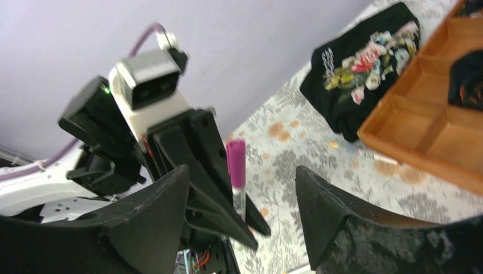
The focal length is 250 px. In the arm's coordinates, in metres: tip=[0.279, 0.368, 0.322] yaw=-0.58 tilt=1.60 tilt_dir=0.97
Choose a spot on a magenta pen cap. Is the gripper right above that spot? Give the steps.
Magenta pen cap: at (235, 145)
Going straight down, the gripper lands at: (386, 273)
Error right in the picture ≈ -0.004 m
Error up in the picture ≈ 0.019 m
Picture right, in the arm's axes = (cos(yaw), sin(yaw)) = (cos(-0.58), sin(-0.58)) = (0.836, -0.548)
Picture up, in the arm's axes = (-sin(yaw), cos(yaw)) = (0.548, 0.836)
Move = error right × picture right + error up × picture up = -0.004 × (0.836, -0.548) + 0.019 × (0.548, 0.836) = (0.007, 0.018) m
Goal = tip + move = (0.279, 0.368) + (0.007, 0.018) = (0.286, 0.386) m
Distance to move = √(0.007² + 0.018²) = 0.019 m
Lined up (within 0.02 m)? 0.019 < 0.02, so yes
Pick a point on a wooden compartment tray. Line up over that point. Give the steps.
Wooden compartment tray: at (432, 129)
Going straight down, the gripper lands at: (386, 273)
Error right in the picture ≈ 0.134 m
Error up in the picture ≈ 0.168 m
Picture right, in the arm's axes = (cos(yaw), sin(yaw)) = (cos(-0.58), sin(-0.58)) = (0.836, -0.548)
Picture up, in the arm's axes = (-sin(yaw), cos(yaw)) = (0.548, 0.836)
Move = error right × picture right + error up × picture up = 0.134 × (0.836, -0.548) + 0.168 × (0.548, 0.836) = (0.204, 0.067) m
Goal = tip + move = (0.279, 0.368) + (0.204, 0.067) = (0.483, 0.435) m
Distance to move = √(0.204² + 0.067²) = 0.215 m
Already lined up (within 0.02 m)? 0.215 ≥ 0.02, so no
